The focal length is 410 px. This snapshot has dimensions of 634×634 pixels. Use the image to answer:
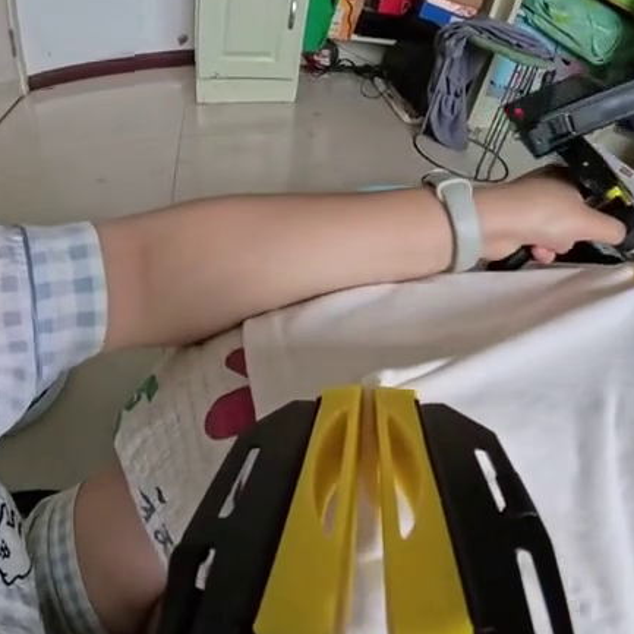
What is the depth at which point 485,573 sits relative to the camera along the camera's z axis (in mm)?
58

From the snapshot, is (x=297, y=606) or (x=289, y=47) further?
(x=289, y=47)

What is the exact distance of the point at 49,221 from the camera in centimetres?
128.5

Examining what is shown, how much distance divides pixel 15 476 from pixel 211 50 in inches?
71.54

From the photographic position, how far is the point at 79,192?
1.397 meters

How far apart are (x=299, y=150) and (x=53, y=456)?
141.7 cm

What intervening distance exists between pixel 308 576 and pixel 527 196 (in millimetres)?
280

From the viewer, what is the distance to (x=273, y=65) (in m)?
1.824

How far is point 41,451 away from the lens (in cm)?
84.1

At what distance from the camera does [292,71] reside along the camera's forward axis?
1867 millimetres

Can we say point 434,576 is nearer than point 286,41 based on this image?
Yes

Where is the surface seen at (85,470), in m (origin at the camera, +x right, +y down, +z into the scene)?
(-0.537, 0.323, 0.825)

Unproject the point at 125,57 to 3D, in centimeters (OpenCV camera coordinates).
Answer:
(-114.2, -155.6, 211.1)

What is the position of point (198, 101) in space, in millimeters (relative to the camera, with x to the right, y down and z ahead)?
(-589, -1062, 1896)

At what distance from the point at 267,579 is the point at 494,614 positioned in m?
0.040

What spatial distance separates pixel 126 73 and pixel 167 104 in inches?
24.88

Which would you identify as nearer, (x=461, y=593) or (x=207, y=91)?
(x=461, y=593)

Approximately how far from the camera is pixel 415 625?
51 millimetres

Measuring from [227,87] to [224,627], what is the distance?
7.203ft

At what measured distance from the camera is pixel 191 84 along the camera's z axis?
6.747ft

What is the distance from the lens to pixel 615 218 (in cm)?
25.6
